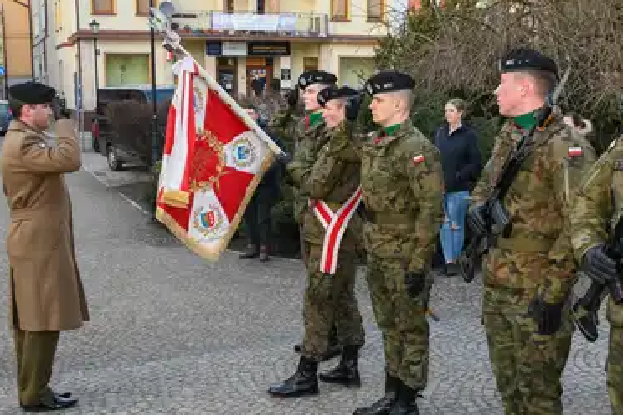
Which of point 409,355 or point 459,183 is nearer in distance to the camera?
point 409,355

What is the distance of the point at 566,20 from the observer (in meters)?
11.8

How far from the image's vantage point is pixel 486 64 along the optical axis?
1206 centimetres

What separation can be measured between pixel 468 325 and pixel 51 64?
5049cm

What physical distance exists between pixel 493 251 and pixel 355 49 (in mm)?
41795

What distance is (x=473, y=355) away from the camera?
22.3 feet

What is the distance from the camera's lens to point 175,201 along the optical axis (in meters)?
6.58

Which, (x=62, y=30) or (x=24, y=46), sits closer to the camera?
(x=62, y=30)

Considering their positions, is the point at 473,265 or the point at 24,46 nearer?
the point at 473,265

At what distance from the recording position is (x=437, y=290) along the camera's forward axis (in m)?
9.21

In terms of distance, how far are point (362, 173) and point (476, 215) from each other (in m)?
1.22

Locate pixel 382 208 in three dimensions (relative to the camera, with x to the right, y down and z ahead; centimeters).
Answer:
(42, 1, 520)

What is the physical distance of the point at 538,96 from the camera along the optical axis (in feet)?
13.9

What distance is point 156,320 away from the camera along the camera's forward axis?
8249 millimetres

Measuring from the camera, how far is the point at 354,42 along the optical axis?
45.0 metres

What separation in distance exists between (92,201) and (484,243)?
45.4ft

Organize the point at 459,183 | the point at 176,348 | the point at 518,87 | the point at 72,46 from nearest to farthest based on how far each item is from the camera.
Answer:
1. the point at 518,87
2. the point at 176,348
3. the point at 459,183
4. the point at 72,46

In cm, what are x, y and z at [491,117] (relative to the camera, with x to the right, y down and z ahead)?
(243, -121, 1182)

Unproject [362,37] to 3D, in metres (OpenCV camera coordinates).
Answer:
(2.61, -8.63, 44.82)

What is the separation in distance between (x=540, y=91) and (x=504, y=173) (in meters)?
0.45

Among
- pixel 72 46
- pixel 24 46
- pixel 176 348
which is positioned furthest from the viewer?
pixel 24 46

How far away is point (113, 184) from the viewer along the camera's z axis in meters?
20.1

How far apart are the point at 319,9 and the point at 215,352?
127 ft
